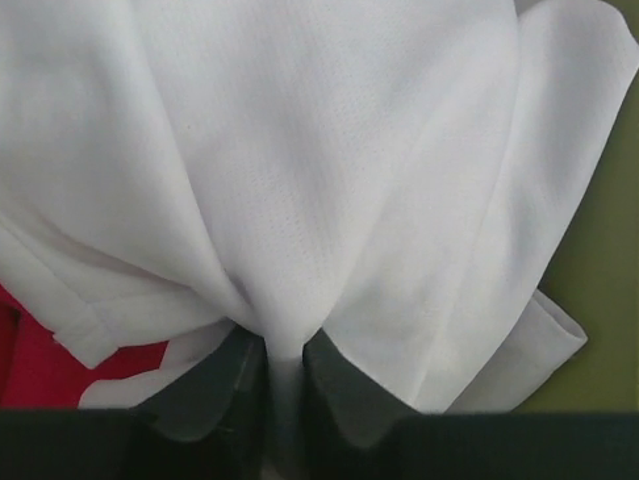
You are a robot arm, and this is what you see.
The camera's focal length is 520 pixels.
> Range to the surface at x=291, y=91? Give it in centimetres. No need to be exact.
It's 12 centimetres away.
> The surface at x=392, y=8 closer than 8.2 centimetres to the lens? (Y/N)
N
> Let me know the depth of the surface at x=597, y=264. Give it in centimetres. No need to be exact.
The camera is 16 centimetres from the surface at x=597, y=264.
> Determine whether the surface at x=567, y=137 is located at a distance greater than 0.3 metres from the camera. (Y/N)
N
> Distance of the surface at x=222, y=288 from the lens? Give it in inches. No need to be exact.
4 inches or so.
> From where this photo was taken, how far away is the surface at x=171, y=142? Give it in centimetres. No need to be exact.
11 centimetres or so.
